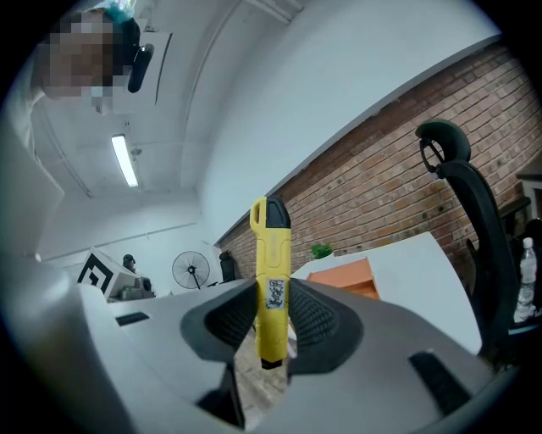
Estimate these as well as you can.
For my depth test, please say which of the surface at (288, 195) and the surface at (278, 258) is the farther object. -> surface at (288, 195)
camera to the knife distance pls
Report lengths in inches. Number only. -> 4.0
Point to any box, then give the depth in inches. -> (347, 279), 14.0 in
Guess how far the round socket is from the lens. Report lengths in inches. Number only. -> not in frame
